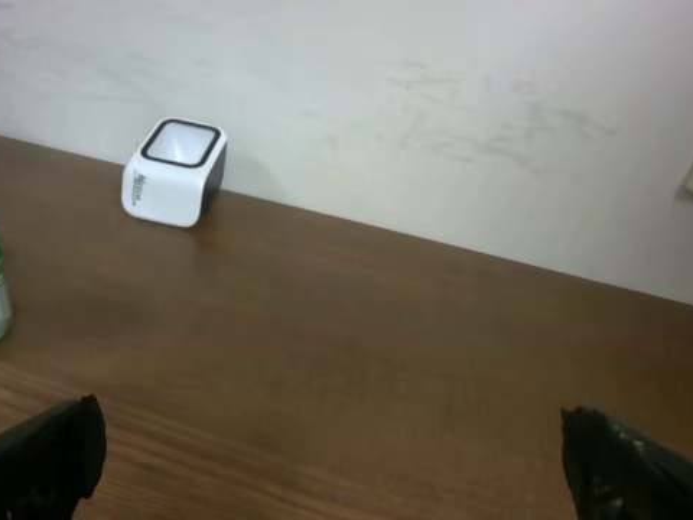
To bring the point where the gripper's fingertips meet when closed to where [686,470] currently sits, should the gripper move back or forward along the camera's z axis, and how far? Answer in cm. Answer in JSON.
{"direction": "back", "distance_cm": 2.5}

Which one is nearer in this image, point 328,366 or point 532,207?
point 328,366

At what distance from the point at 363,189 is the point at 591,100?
0.283 m

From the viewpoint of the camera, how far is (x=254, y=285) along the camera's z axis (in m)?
0.455

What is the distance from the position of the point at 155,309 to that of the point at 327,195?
12.07 inches

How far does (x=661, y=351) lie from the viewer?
50.8cm

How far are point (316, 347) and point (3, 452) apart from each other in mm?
329

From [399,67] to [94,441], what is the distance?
0.538 m

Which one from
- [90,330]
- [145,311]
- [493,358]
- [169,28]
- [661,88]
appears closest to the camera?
[90,330]

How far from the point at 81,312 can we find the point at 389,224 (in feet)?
1.298

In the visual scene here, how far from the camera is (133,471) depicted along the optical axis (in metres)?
0.259

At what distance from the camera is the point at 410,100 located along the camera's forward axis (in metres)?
0.565

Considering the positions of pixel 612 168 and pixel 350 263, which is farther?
pixel 612 168

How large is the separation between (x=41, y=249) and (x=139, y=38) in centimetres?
30.4

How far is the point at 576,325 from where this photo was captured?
519 mm

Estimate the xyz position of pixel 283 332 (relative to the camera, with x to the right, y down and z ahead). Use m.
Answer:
(-0.054, 0.062, 0.399)

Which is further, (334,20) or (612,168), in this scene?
(612,168)

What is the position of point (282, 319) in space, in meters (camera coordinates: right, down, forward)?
(-0.057, 0.053, 0.415)

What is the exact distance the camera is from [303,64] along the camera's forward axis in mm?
561

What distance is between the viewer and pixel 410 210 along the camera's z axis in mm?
627

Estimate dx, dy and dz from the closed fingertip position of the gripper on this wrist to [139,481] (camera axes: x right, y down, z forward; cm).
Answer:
(-11.1, 8.9, 16.0)

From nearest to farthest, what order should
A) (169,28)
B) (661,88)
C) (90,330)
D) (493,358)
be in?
(90,330) → (493,358) → (661,88) → (169,28)

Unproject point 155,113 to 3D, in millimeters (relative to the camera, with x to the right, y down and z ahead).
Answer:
(-255, -195, 610)

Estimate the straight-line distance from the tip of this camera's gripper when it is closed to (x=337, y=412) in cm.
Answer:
25.1

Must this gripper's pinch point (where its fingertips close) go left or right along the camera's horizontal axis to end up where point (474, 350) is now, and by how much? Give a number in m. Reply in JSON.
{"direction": "right", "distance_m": 0.122}

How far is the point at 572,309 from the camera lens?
55.1 cm

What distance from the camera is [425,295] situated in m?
0.505
